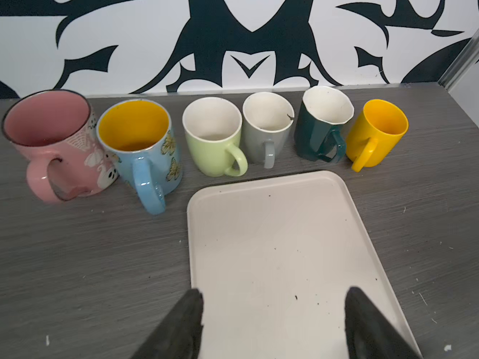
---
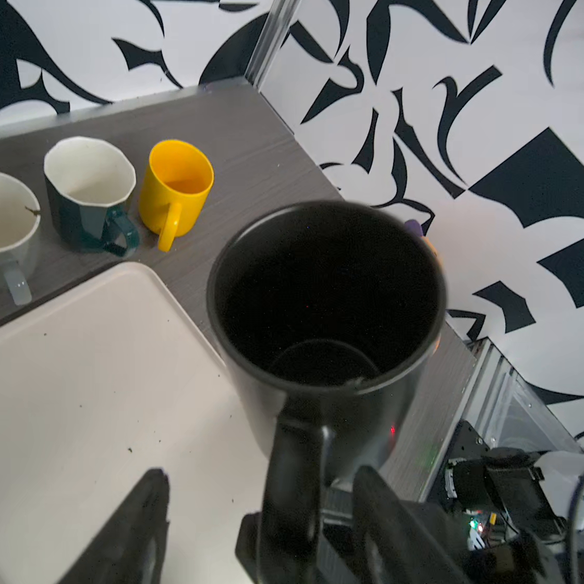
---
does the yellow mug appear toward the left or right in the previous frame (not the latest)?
right
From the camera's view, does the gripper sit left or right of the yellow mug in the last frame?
right
